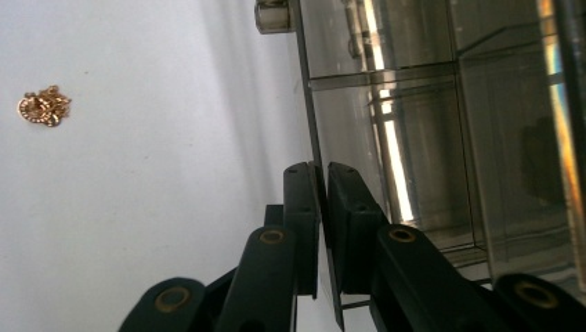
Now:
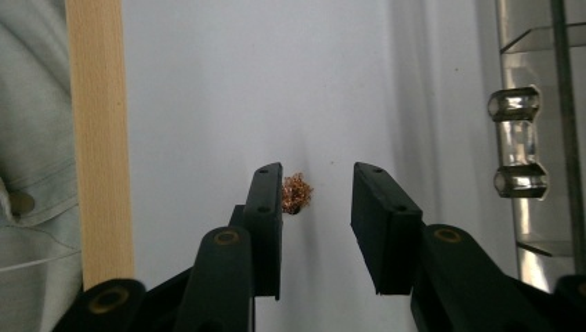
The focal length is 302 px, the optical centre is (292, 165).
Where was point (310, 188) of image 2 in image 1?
[68, 99]
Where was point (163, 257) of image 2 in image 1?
out of view
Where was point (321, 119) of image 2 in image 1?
[70, 30]
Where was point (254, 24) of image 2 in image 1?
out of view
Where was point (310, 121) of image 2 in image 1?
[59, 32]
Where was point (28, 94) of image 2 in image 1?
out of view
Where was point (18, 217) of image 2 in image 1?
out of view
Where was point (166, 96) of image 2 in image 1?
out of view
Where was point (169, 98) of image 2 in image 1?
out of view
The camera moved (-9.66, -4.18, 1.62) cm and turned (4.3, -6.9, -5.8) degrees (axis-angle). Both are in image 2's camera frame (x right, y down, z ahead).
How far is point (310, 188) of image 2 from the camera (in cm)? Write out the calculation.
Same point in image 1: (68, 99)
Lens distortion: small
With the camera's turn undone = (68, 99) rotated by (-4.3, 6.9, 5.8) degrees = (129, 108)
Disparity in x = 129 − 310 = -181 px
Pixels from centre = 129 − 292 = -163 px
Depth = (focal length × move right − pixels from centre × move ahead) / disparity = (302 × (-9.66) − (-163) × 1.62) / (-181) = (-2917.32 − (-264.06)) / (-181) = -2653.26 / (-181) = 14.7 cm
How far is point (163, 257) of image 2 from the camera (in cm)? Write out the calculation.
Same point in image 1: out of view, so can't triangulate
Depth by eye ≈ 14.7 cm
